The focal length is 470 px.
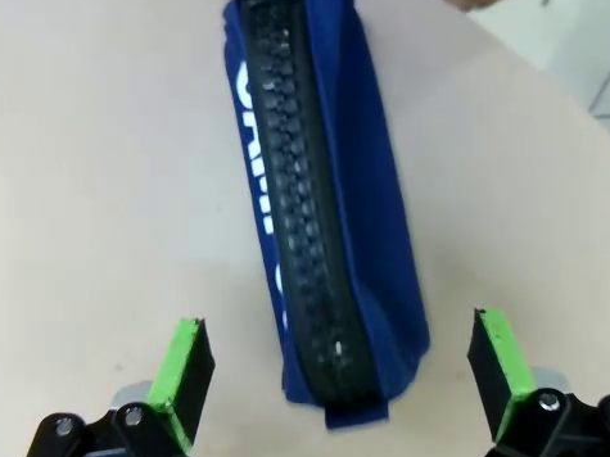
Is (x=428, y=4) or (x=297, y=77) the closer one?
(x=297, y=77)

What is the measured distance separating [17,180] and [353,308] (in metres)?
0.250

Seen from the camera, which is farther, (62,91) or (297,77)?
(62,91)

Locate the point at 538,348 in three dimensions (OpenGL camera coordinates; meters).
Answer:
(0.143, -0.075, -0.258)

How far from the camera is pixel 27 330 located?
0.937 ft

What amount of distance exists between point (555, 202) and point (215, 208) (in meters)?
0.204

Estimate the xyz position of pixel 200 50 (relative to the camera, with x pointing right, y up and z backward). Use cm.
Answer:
(-6.5, 10.9, -27.1)

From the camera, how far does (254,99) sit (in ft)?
0.593

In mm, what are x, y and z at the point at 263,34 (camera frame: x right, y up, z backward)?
(-17, 79, -180)

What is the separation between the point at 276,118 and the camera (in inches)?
6.94

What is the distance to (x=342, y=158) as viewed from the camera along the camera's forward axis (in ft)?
0.630

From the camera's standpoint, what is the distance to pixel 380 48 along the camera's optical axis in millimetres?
261

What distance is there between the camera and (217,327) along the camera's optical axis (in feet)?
0.898

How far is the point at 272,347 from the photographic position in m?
0.271

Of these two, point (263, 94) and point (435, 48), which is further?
point (435, 48)

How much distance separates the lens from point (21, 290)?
0.285m

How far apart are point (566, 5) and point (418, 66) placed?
3.977ft

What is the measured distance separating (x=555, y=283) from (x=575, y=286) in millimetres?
15

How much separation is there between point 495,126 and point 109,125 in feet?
0.779

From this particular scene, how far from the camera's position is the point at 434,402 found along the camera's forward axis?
264 millimetres

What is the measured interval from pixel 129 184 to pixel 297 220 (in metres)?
0.148
